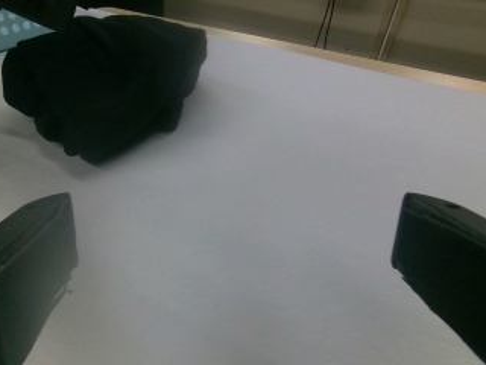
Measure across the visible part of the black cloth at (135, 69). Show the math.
Actual size ~ 14.8 cm
Edges: (28, 116), (206, 39)
Apparent size = sqrt((206 - 28)**2 + (116 - 39)**2) = 194 px
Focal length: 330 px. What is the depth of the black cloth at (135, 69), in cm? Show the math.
Distance from the camera = focal length * actual size / apparent size = 330 * 14.8 / 194 = 25.2 cm
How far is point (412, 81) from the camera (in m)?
0.354
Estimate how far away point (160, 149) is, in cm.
24.7
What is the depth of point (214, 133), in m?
0.267
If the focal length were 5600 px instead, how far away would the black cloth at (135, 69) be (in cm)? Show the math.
Distance from the camera = focal length * actual size / apparent size = 5600 * 14.8 / 194 = 427.2 cm
